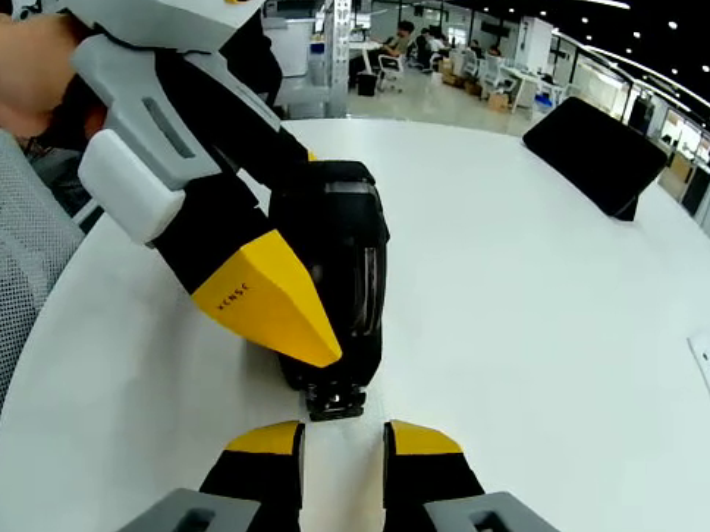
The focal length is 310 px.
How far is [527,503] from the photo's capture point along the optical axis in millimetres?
93

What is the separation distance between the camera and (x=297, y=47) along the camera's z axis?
2.963 ft

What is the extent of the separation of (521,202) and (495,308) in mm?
161

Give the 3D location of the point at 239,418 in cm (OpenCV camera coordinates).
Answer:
(-5.2, 6.9, 12.2)

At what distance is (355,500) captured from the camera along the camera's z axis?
0.326 feet

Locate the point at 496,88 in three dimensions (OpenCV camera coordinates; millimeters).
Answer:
(1938, -2408, 3408)

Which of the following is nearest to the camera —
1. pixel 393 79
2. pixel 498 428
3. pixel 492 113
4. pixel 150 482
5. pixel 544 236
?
pixel 150 482

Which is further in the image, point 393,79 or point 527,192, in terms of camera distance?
point 393,79

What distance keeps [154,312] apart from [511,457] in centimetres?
20.9

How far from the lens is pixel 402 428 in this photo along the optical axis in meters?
0.10

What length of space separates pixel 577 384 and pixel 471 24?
20.326ft

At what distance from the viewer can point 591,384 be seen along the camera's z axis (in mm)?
135

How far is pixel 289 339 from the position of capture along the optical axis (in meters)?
0.09

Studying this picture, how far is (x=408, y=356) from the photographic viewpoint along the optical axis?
0.500 ft

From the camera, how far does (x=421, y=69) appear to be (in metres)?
4.47

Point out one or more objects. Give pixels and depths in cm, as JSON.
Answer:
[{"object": "case", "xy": [345, 264], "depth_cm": 10.0}]

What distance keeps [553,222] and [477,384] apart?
0.21 m

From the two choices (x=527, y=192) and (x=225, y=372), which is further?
(x=527, y=192)
